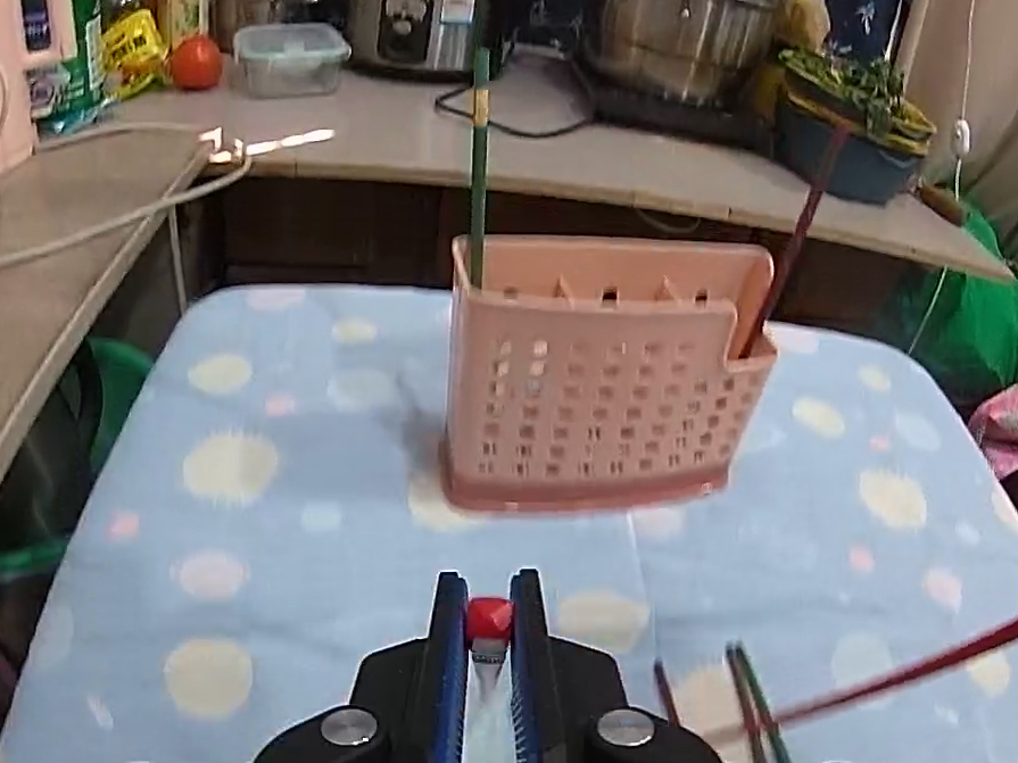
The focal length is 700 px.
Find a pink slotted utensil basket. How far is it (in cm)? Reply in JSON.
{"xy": [609, 372], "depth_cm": 35.0}
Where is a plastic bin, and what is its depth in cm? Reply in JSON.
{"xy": [299, 58], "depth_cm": 77.5}
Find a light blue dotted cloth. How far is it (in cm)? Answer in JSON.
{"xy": [267, 531], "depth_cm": 37.4}
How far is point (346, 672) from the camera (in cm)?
31.8
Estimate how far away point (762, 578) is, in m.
0.383
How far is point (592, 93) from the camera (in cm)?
87.1
